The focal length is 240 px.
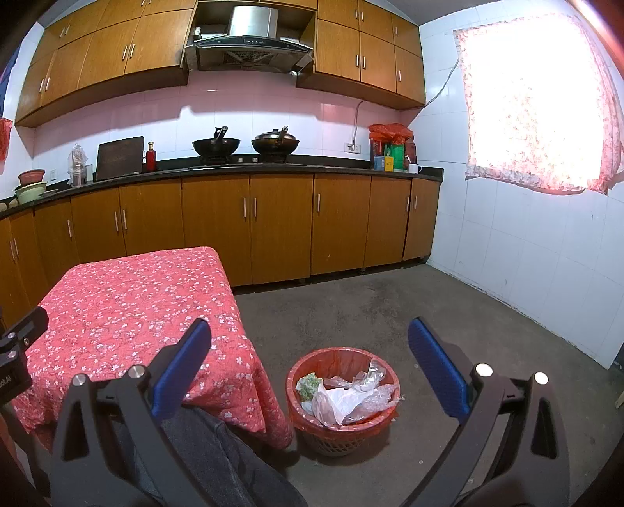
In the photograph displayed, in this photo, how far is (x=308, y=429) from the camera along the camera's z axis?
0.423 m

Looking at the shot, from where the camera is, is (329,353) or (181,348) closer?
(181,348)

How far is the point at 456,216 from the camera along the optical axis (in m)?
1.684

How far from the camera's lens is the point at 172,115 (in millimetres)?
1357

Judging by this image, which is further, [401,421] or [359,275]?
[359,275]

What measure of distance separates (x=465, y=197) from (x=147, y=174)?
2165 millimetres

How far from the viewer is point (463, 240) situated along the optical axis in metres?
1.650

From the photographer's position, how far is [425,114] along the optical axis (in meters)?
1.769

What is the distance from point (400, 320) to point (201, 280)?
1.083m

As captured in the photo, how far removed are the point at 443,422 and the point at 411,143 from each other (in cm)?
213.5

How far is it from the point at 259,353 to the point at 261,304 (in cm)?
41.8

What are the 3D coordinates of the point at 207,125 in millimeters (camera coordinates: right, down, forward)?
(-780, -972, 1496)

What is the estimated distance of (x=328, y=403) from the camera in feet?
1.495

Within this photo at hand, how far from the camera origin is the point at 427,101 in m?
1.692

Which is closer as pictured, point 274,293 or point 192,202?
point 192,202

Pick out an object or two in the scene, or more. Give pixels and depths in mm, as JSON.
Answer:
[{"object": "red basket", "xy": [384, 367], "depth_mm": 567}, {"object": "floor", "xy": [429, 308], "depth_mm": 1328}]

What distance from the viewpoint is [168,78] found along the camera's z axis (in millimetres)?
1104

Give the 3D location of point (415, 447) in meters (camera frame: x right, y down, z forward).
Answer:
(0.336, 0.618, 0.521)
